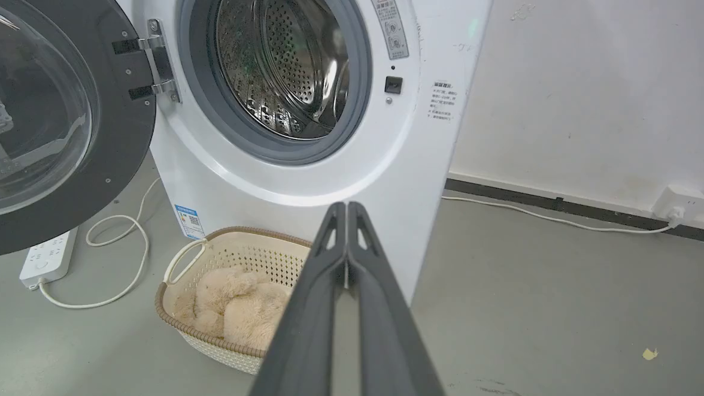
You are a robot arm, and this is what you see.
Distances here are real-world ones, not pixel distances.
Point column 658, row 68 and point column 529, row 203 sit about 0.46 metres from each other.
Point column 138, row 83 and the white power strip near column 48, row 258 sit about 0.58 metres from each other.
Point column 220, row 298 and point column 643, row 227 sit about 1.19 metres from each other.
